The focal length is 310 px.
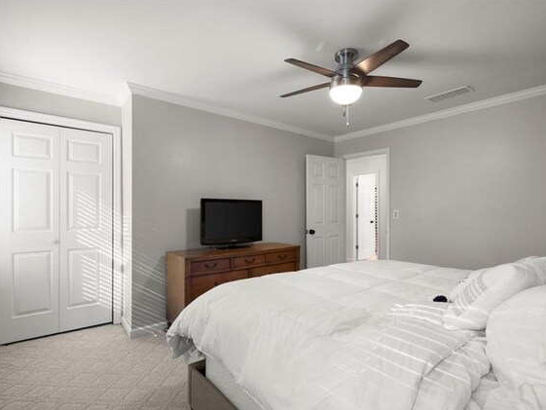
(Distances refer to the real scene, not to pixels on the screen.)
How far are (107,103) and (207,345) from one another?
297cm

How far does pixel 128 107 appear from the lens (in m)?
3.27

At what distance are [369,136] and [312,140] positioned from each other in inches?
33.7

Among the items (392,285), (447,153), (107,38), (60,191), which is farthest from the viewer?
(447,153)

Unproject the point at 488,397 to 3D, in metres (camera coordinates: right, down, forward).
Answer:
(0.63, 0.57, 0.92)

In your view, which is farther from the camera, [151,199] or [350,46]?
[151,199]

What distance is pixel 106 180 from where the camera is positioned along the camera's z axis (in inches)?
136

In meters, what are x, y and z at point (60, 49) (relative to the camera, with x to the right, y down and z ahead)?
(-1.64, -1.21, 2.45)

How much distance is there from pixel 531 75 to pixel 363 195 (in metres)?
2.77

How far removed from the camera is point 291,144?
4643mm

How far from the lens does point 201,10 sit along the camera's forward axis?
1.99 meters

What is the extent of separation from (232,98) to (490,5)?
2.40 meters

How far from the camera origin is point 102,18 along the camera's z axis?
2065 millimetres

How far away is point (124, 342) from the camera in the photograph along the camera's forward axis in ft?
9.93

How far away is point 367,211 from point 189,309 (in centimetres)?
422

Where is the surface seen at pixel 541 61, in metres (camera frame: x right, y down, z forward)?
(2.27, -1.21, 2.63)

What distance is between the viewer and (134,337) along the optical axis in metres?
3.13

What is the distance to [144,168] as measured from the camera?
10.7 feet

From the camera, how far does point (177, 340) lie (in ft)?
6.59

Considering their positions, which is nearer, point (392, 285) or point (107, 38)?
point (392, 285)

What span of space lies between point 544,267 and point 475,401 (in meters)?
0.93

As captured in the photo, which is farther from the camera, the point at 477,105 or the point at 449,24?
the point at 477,105

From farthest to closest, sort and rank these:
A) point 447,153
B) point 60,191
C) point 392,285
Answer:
point 447,153, point 60,191, point 392,285
